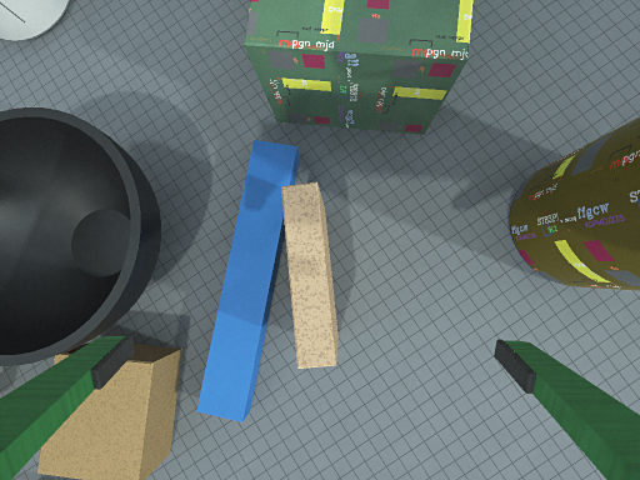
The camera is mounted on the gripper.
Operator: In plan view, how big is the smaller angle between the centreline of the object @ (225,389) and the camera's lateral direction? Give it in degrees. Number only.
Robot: 79
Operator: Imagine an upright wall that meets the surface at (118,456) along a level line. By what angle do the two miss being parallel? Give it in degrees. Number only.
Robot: 90
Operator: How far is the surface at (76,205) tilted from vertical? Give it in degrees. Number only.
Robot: 54
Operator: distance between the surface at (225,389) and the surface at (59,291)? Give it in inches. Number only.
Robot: 4.7
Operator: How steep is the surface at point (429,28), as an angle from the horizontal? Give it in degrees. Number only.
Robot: 0
